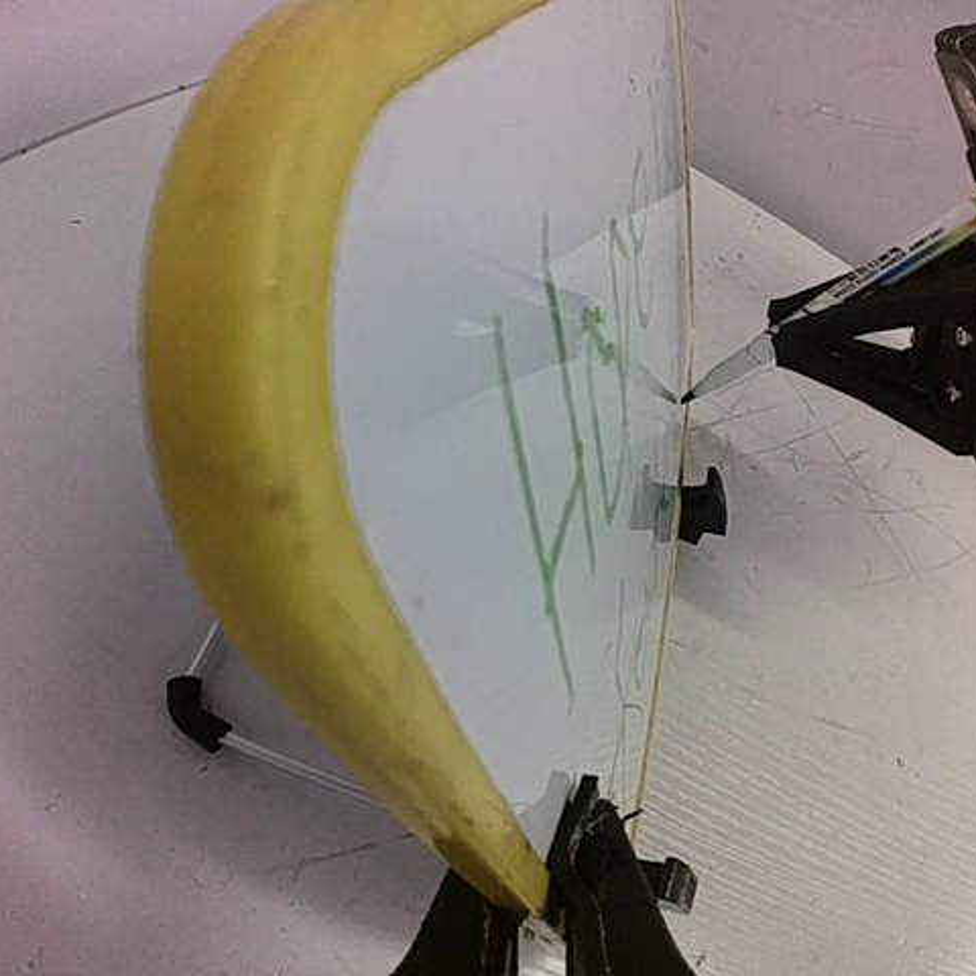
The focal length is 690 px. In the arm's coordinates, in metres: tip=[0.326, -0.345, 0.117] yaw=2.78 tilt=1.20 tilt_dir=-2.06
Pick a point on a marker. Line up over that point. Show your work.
Marker: at (893, 265)
Where the gripper would land: (550, 825)
Offset right in the picture ~ 0.112 m
Offset up in the picture ~ 0.172 m
Picture right, in the arm's axes = (cos(yaw), sin(yaw)) = (cos(2.78), sin(2.78)) = (-0.935, 0.354)
Picture up, in the arm's axes = (-sin(yaw), cos(yaw)) = (-0.354, -0.935)
Move = offset right * picture right + offset up * picture up = 0.112 * (-0.935, 0.354) + 0.172 * (-0.354, -0.935) = (-0.166, -0.121) m
Goal = tip + move = (0.326, -0.345) + (-0.166, -0.121) = (0.160, -0.466) m
Distance to move = sqrt((-0.166)**2 + (-0.121)**2) = 0.205 m
Lined up before moving (within 0.02 m)? 0.205 >= 0.02, so no
